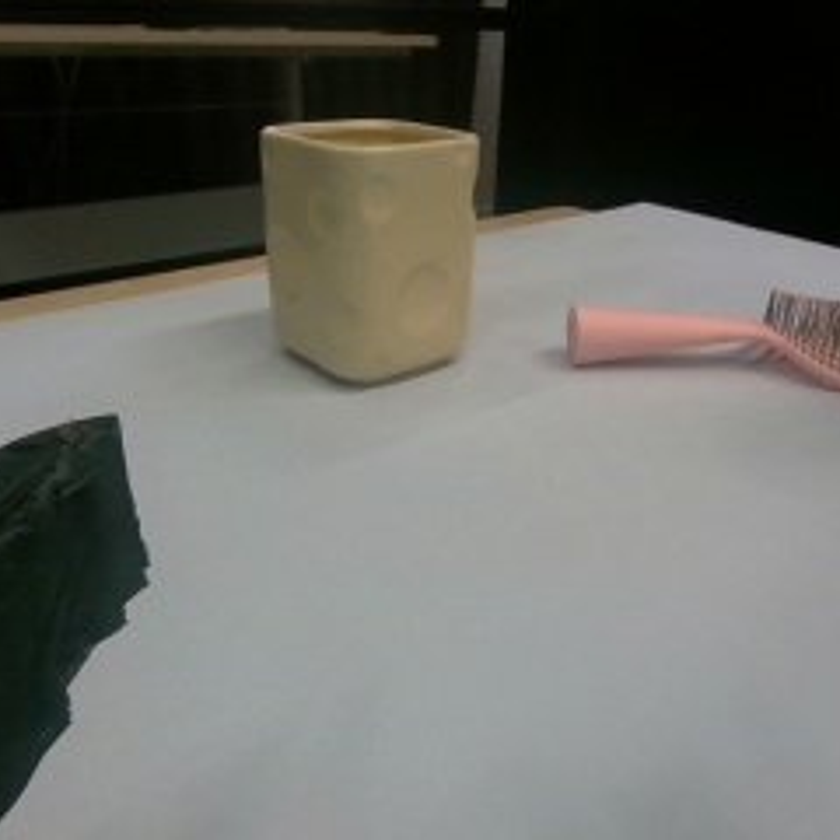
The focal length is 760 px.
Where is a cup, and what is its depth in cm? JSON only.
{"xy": [369, 180], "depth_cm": 31.3}
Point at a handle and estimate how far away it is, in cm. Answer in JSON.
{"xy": [610, 334], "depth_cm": 38.2}
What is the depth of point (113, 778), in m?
0.176
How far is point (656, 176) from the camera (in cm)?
150.9
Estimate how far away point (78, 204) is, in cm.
165.5
